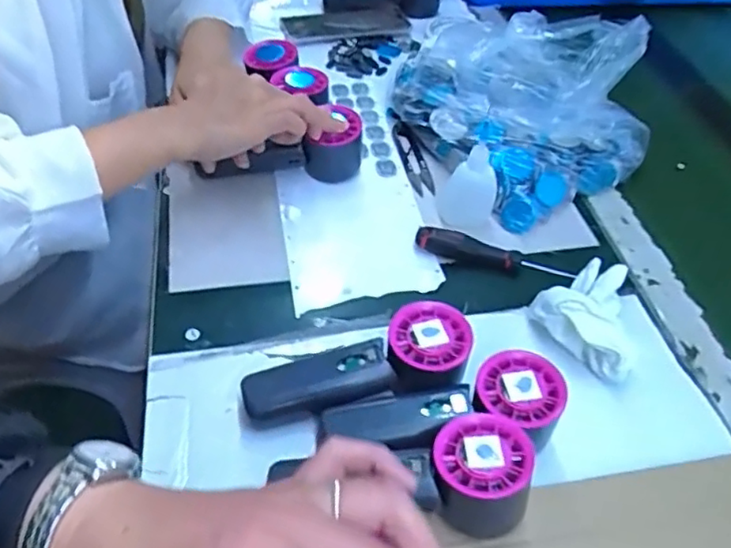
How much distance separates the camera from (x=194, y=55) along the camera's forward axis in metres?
0.633

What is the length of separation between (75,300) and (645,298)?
592 mm

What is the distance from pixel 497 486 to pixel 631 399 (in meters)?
0.162

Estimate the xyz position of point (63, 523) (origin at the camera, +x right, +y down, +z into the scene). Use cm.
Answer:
(-12.5, 10.3, 26.2)

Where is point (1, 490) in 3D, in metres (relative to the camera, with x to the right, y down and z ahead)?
(-0.157, 0.094, 0.275)

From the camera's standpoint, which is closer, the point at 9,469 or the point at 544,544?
the point at 9,469

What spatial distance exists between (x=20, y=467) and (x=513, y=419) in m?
0.267

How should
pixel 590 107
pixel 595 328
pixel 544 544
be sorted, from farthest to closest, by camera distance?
pixel 590 107
pixel 595 328
pixel 544 544

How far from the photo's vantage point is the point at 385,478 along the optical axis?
0.284 metres

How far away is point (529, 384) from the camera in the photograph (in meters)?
0.406

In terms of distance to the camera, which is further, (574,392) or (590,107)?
(590,107)

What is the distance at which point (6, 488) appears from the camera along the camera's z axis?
27.6 centimetres

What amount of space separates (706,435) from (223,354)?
0.350 metres

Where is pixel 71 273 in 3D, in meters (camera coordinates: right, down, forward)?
(-0.321, 0.000, 0.694)

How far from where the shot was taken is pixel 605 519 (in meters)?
0.401

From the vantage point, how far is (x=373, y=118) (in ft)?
2.272

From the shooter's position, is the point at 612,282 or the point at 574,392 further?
the point at 612,282

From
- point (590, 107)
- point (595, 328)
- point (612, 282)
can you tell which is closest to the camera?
point (595, 328)

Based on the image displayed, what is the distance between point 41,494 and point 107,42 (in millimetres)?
451

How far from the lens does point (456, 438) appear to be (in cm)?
38.1

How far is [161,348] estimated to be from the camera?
0.474 meters

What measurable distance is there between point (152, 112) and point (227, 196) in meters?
0.098

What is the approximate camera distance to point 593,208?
617 millimetres
